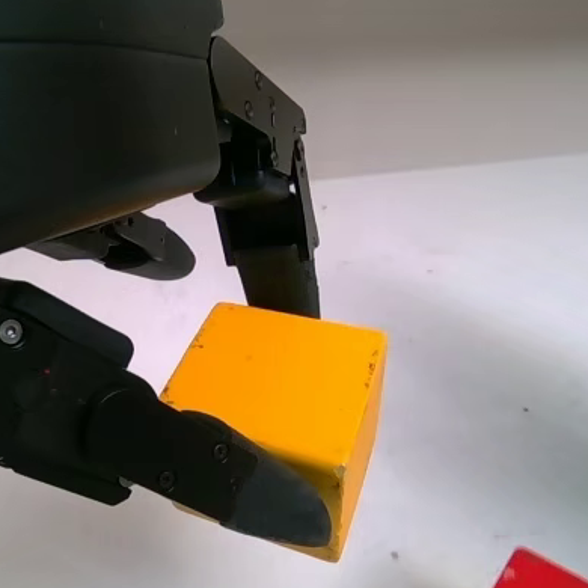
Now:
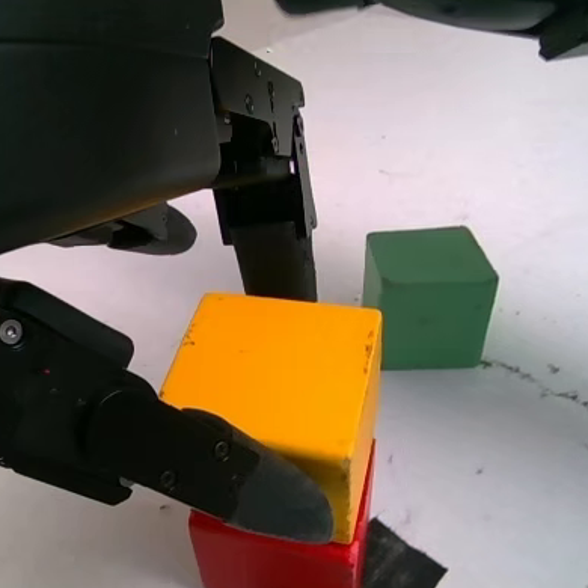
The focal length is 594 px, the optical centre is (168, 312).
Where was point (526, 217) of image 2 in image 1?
out of view
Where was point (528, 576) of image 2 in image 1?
out of view
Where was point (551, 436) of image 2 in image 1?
out of view
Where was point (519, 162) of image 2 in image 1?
out of view
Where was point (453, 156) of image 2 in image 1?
out of view
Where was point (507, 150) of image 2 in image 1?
out of view
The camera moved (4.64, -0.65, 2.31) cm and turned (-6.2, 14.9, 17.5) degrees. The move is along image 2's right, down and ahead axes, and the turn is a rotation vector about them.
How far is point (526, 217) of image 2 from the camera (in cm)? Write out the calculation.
Same point in image 1: out of view, so can't triangulate
Estimated depth: about 32.9 cm
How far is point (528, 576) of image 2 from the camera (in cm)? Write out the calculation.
Same point in image 1: out of view, so can't triangulate
Estimated depth: about 18.9 cm
